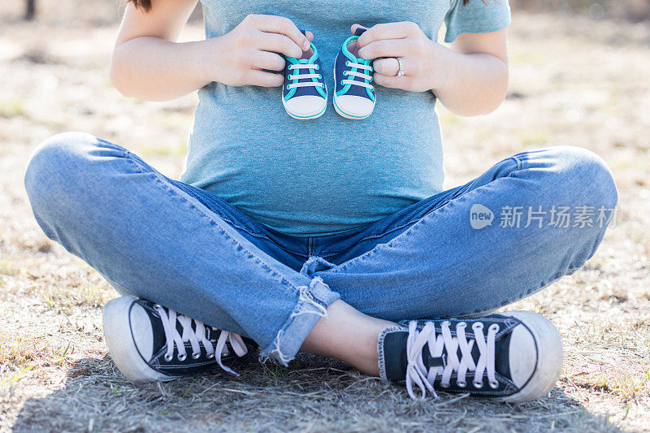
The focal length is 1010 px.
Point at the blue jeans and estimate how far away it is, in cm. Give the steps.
Position in the image: (322, 270)
Endpoints: (41, 226), (598, 242)
Size in pixels = √((598 − 41)² + (242 − 226)²) = 557 px
Real size ≈ 68.8 cm
Depth = focal length × real size / size in pixels = 1010 × 68.8 / 557 = 124.8 cm
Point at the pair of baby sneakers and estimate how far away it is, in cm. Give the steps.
Position in the image: (316, 90)
Endpoints: (282, 91), (371, 77)
Size in pixels = √((371 − 282)² + (91 − 77)²) = 90 px
Real size ≈ 11.8 cm
Depth = focal length × real size / size in pixels = 1010 × 11.8 / 90 = 132.4 cm
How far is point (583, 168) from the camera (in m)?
1.247
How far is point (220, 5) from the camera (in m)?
1.417
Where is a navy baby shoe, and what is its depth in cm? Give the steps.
Position in the image: (353, 81)
Endpoints: (355, 118), (357, 29)
Size in pixels = √((357 − 355)² + (118 − 29)²) = 89 px
Real size ≈ 11.6 cm
Depth = focal length × real size / size in pixels = 1010 × 11.6 / 89 = 131.6 cm
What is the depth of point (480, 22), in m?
1.500
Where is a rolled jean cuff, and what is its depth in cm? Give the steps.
Position in the image: (300, 322)
Endpoints: (273, 361), (327, 284)
Size in pixels = √((327 − 273)² + (361 − 284)²) = 94 px
Real size ≈ 11.2 cm
Depth = focal length × real size / size in pixels = 1010 × 11.2 / 94 = 120.3 cm
